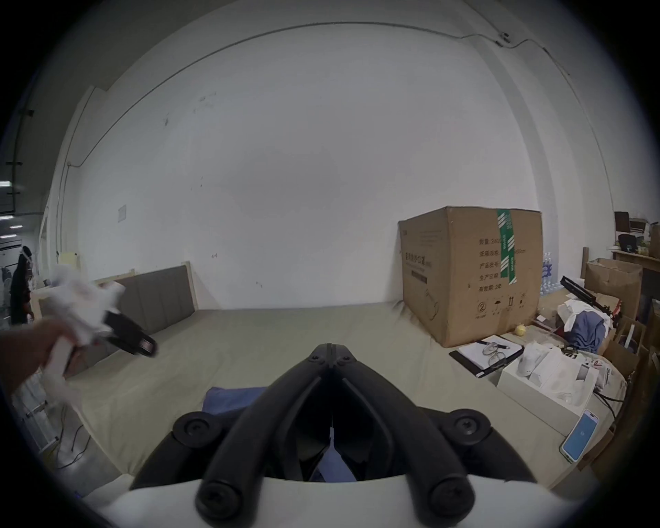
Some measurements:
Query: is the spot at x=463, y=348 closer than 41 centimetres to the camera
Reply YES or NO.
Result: NO.
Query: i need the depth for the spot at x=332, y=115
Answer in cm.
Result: About 107.2 centimetres.
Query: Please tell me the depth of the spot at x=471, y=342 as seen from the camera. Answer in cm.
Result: About 56.6 centimetres.
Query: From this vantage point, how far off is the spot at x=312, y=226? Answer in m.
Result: About 1.171 metres.
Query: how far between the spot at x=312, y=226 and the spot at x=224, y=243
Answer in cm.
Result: About 62.4 centimetres.
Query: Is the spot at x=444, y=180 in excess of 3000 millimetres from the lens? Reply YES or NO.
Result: NO.
